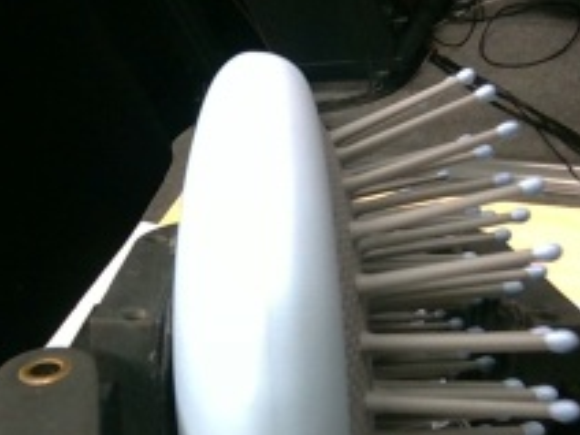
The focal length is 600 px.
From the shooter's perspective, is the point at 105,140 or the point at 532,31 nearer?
the point at 105,140

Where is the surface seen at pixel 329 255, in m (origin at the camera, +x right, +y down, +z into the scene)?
(0.004, 0.004, 0.067)

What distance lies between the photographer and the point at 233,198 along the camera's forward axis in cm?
6.8

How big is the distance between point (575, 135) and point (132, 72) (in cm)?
106.6

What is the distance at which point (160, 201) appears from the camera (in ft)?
5.714

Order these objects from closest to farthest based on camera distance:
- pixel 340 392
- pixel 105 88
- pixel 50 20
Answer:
1. pixel 340 392
2. pixel 50 20
3. pixel 105 88

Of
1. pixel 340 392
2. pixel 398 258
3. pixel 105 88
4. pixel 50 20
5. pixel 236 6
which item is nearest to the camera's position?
pixel 340 392

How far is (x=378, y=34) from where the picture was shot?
1.620 m

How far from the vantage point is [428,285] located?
0.270 feet

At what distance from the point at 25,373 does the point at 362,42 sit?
167.3cm

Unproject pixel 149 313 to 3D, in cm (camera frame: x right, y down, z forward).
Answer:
(-1.8, 1.2, 7.6)

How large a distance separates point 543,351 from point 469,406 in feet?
0.040

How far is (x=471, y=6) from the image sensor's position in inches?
73.59

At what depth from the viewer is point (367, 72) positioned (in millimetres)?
1730

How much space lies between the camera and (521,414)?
0.233 ft

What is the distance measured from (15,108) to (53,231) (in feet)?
0.942

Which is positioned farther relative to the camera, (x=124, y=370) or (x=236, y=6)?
(x=236, y=6)

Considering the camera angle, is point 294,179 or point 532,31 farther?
point 532,31

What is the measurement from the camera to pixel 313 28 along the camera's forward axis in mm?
1638

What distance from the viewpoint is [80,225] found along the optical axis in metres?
1.416

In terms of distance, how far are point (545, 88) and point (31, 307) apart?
1.333m

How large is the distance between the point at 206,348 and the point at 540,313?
1.77 inches

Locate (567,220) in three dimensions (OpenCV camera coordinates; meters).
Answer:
(0.213, 0.002, 0.466)
